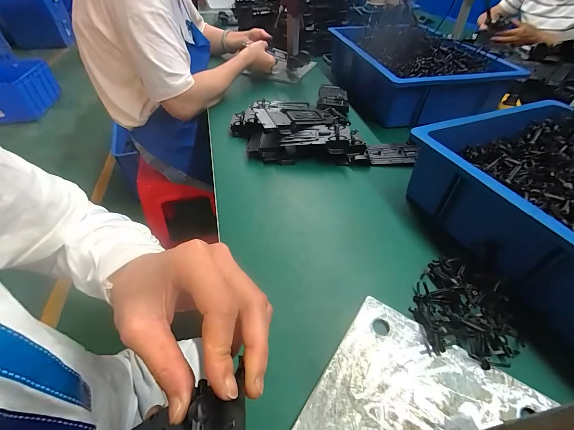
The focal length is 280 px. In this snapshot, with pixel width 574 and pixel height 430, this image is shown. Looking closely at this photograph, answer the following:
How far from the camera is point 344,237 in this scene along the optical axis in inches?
15.89

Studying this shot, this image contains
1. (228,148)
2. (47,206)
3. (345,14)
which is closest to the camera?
(47,206)

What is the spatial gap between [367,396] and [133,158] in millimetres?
1515

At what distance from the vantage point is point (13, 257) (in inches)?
10.23

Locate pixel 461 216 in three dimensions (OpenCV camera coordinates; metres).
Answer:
(0.235, 0.002, 0.373)

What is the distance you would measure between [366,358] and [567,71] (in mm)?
832

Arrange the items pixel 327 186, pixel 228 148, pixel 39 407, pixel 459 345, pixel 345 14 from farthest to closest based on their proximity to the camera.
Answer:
pixel 345 14
pixel 228 148
pixel 327 186
pixel 459 345
pixel 39 407

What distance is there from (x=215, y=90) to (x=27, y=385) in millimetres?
640

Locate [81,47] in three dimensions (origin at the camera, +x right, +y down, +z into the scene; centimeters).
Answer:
(-48.3, -39.6, 65.4)

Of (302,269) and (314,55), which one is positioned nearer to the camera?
(302,269)

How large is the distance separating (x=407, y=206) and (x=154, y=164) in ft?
2.48

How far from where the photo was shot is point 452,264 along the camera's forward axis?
0.35 metres

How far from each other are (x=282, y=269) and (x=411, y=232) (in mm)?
211

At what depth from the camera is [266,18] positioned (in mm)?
1031

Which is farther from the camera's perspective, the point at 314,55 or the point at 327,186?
the point at 314,55

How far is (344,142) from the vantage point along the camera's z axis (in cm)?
50.8

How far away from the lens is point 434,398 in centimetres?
25.7

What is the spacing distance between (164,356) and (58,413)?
5.58 inches

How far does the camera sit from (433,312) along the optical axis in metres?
0.32

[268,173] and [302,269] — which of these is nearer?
[302,269]

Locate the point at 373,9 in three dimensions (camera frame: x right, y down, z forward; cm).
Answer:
(33.6, -79.8, 107.8)

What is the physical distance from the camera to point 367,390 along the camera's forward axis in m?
0.26

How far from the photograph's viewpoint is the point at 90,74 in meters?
0.69
